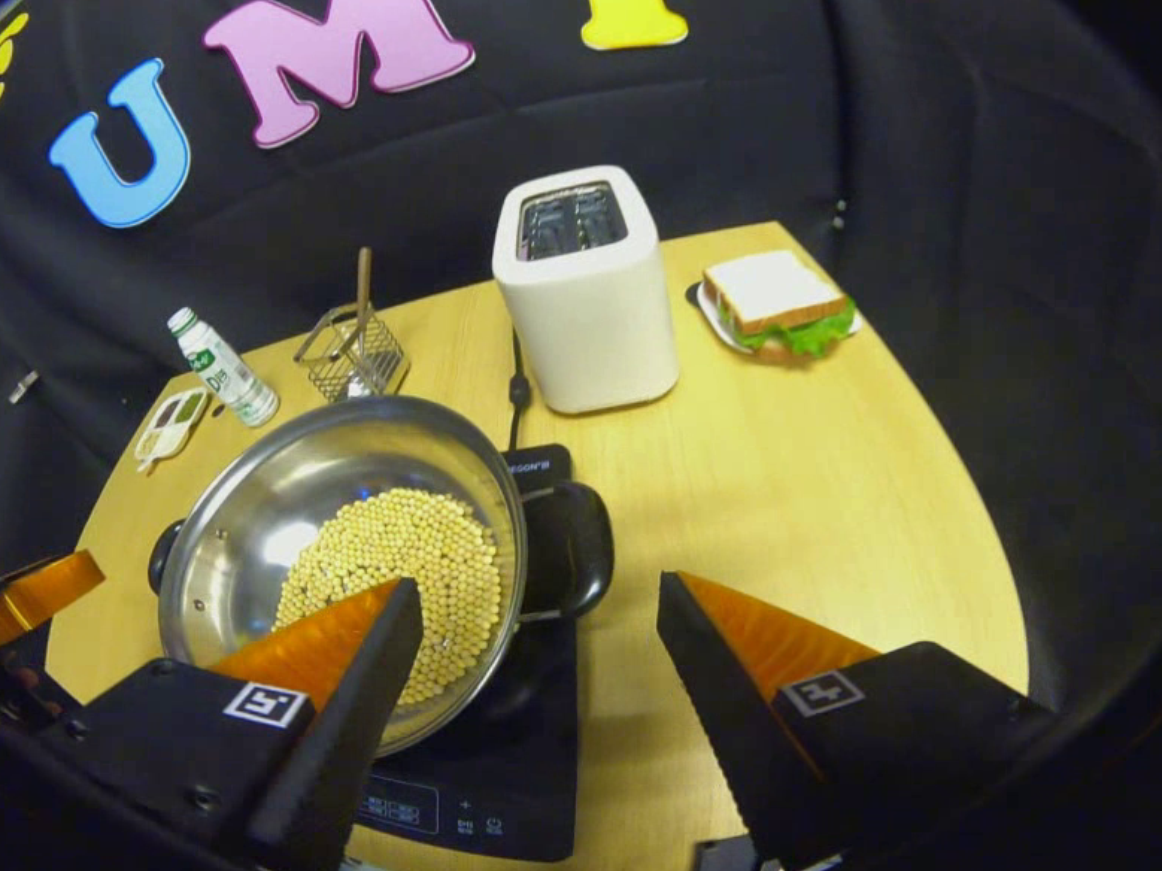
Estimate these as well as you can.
To slide the white toaster toward the sandwich, which way do I push it, right or left, from the camera's view?
right
For a vector drawn from the white toaster to the sandwich in image coordinates, does its horizontal component point left or right?
right
